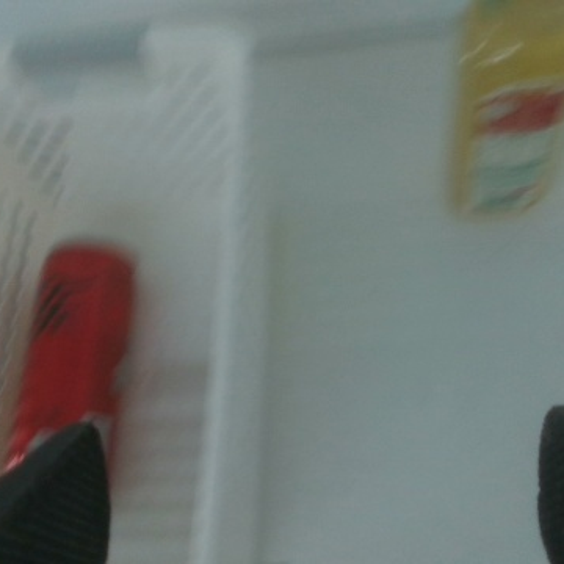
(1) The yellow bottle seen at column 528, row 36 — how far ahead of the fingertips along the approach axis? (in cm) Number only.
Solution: 22.7
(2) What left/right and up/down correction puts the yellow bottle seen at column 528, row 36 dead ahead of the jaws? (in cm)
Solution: 9.4 right, 6.1 up
